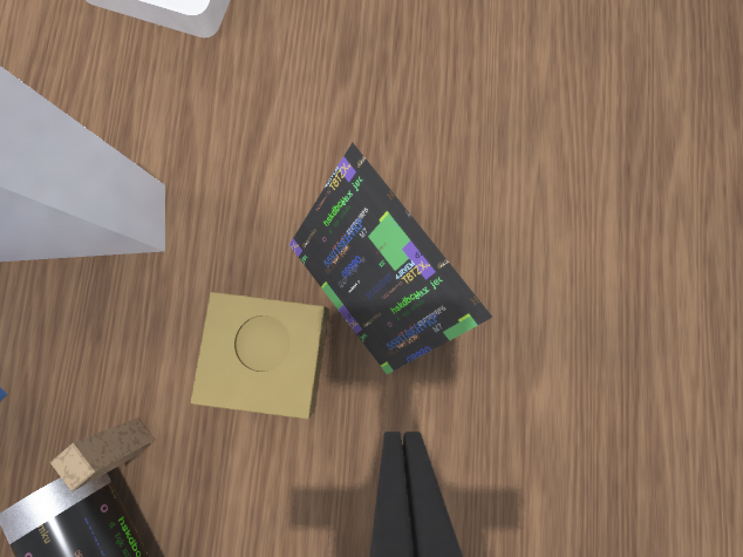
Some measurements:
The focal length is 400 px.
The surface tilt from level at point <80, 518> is 49°.
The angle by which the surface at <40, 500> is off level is 24°.
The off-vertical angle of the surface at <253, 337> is 90°.
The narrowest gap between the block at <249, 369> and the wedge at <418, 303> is 0.4 centimetres.
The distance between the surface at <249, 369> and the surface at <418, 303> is 9.9 centimetres.
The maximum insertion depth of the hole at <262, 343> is 0.3 centimetres.
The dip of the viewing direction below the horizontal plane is 83°.
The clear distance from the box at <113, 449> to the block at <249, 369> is 3.9 centimetres.
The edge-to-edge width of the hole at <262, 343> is 3.1 centimetres.
